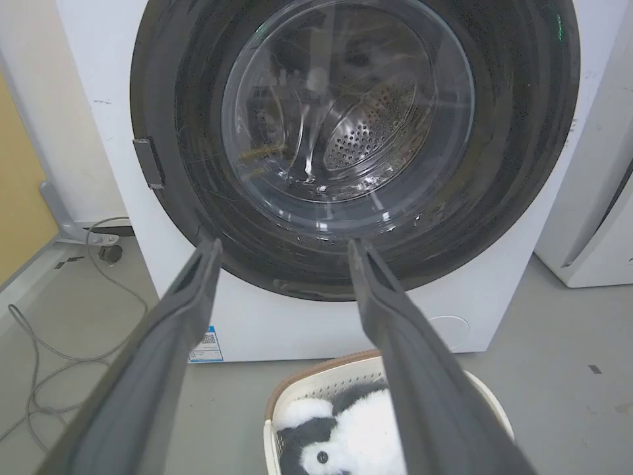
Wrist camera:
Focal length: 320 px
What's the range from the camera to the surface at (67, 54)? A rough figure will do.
74 cm

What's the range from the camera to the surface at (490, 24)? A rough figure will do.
32 cm

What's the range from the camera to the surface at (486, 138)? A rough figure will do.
38 cm

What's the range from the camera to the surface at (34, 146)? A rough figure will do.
84 cm

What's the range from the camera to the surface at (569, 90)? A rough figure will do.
34 cm

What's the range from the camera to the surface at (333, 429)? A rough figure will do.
44 cm

